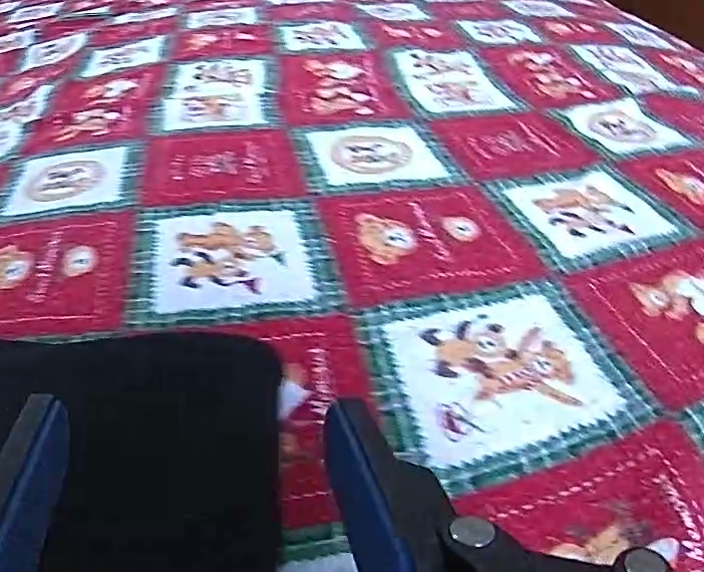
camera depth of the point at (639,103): 44.6cm
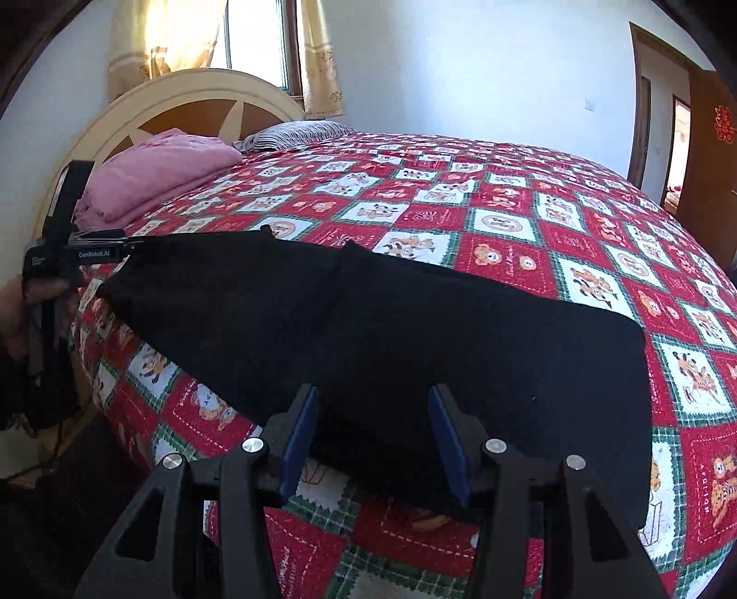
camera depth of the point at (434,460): 11.6cm
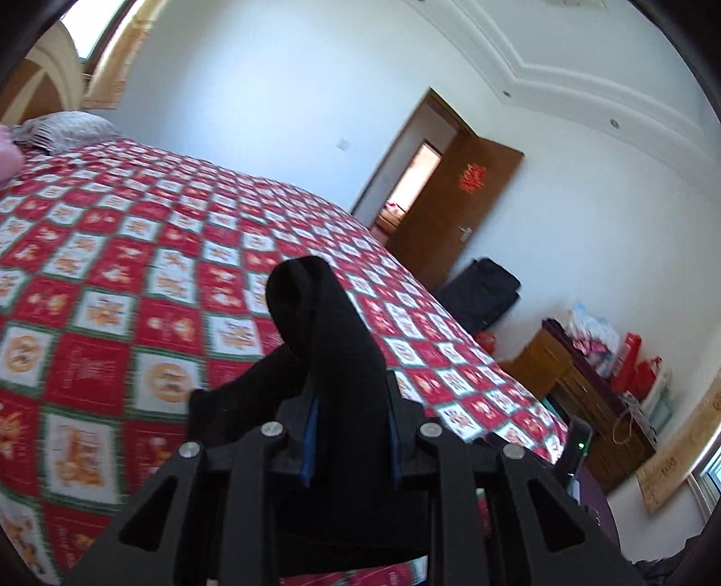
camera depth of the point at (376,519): 8.1cm
